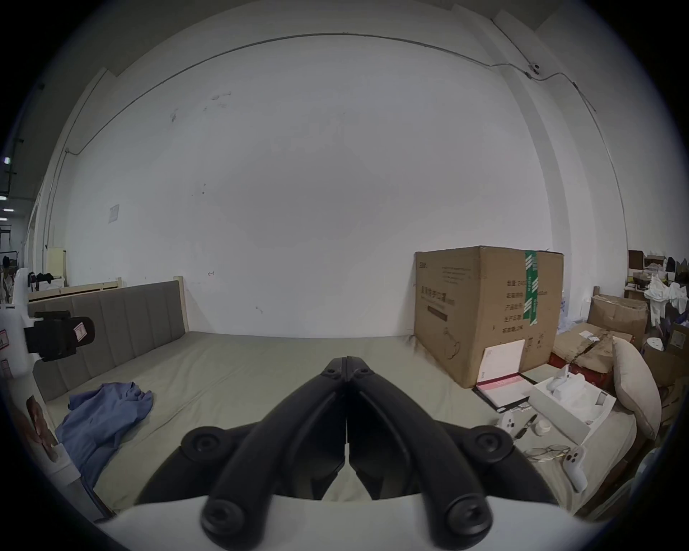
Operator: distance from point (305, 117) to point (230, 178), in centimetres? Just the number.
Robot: 63.9
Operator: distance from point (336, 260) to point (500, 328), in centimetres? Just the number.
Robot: 86.5
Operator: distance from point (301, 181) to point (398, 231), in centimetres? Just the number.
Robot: 63.9
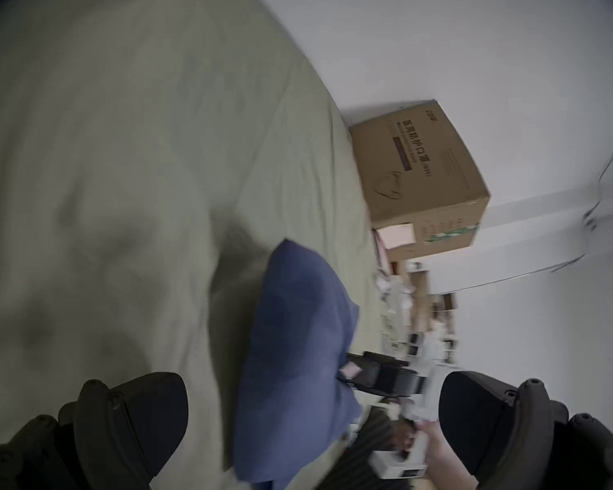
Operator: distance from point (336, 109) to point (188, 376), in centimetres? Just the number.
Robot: 110.9
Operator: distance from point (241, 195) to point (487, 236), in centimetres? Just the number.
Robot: 280.2
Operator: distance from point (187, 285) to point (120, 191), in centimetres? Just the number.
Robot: 6.5
